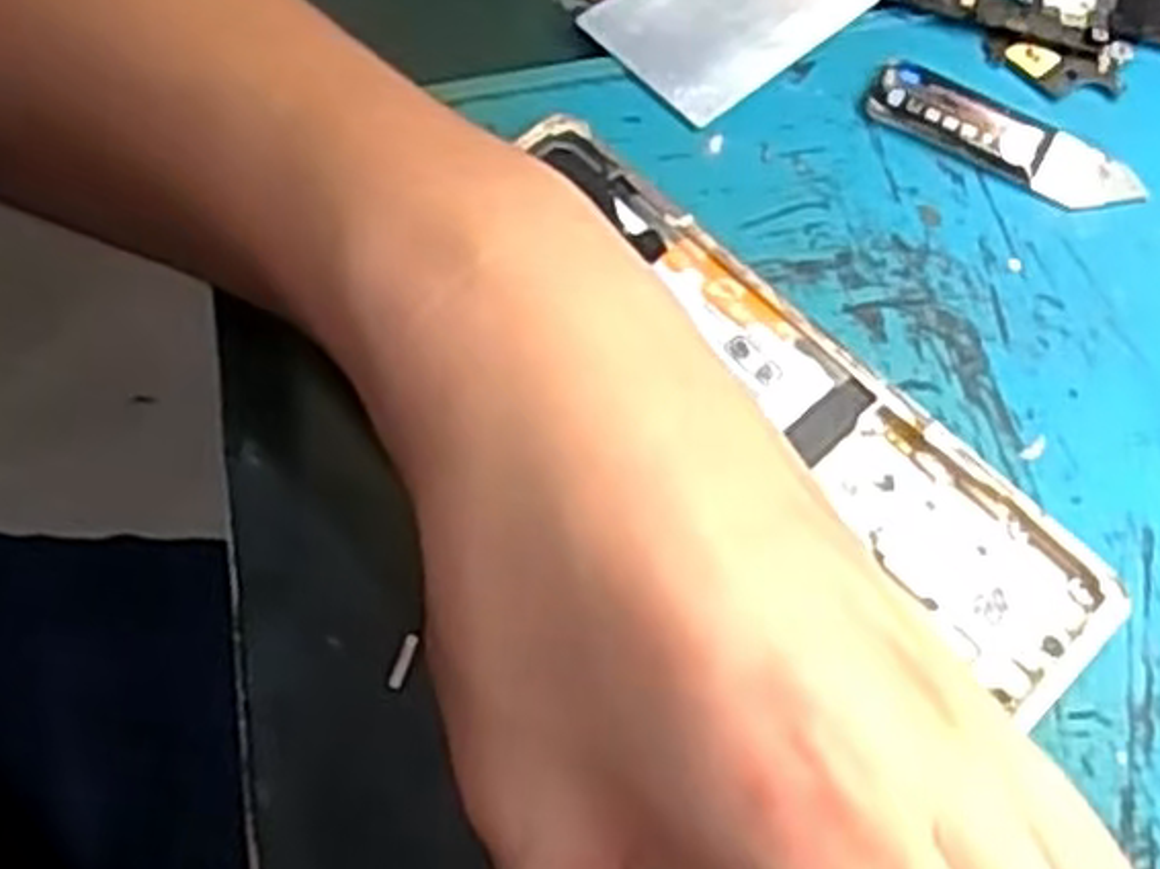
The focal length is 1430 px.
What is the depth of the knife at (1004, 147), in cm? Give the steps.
Opposite edges: (874, 77), (1139, 202)
Real span across the view ≈ 7.1 cm
Apparent span = √((1139 − 874)² + (202 − 77)²) = 293 px
Distance = focal length × real span ÷ apparent span = 1430 × 7.1 ÷ 293 = 34.7 cm
